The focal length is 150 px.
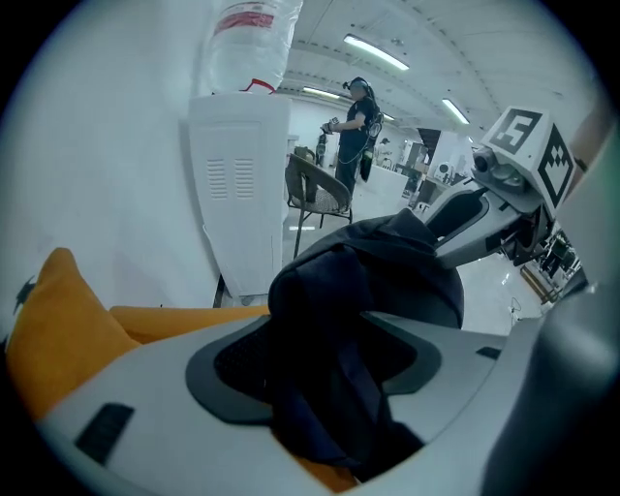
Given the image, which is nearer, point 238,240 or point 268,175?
point 268,175

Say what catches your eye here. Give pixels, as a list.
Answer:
- white water dispenser (237, 184)
- chair (315, 189)

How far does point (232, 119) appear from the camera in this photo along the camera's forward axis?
0.284 m

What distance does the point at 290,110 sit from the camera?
30.6cm

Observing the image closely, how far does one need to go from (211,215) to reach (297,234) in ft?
1.786

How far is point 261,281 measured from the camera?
0.696 m

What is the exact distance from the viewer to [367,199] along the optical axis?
2806mm

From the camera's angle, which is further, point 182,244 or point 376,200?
point 376,200

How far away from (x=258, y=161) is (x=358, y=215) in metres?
1.902

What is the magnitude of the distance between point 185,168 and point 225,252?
33.3 centimetres

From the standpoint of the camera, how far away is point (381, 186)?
3.174m

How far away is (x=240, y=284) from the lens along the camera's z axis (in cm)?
67.2

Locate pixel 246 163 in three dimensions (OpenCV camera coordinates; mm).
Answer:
(-184, -233, 367)

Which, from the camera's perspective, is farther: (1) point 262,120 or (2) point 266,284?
(2) point 266,284

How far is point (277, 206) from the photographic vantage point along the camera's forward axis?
47.9 centimetres

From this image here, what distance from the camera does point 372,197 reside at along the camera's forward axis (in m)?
3.006

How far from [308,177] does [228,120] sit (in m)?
0.464

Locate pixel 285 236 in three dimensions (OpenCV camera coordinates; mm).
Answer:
(-230, -72, 1288)
